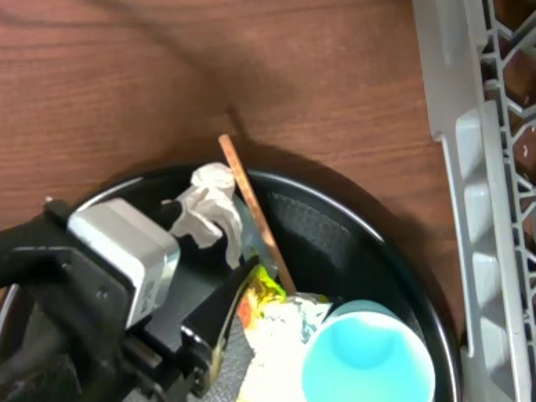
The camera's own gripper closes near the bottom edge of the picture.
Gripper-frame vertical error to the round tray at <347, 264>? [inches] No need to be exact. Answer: Down 4 in.
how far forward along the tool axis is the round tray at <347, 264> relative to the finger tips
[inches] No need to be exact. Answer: 9 in.
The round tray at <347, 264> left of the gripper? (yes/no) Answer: No.
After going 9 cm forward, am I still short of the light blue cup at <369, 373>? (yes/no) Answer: Yes.
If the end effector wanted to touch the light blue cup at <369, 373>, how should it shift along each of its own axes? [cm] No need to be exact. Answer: Right 4 cm, down 15 cm, forward 17 cm.
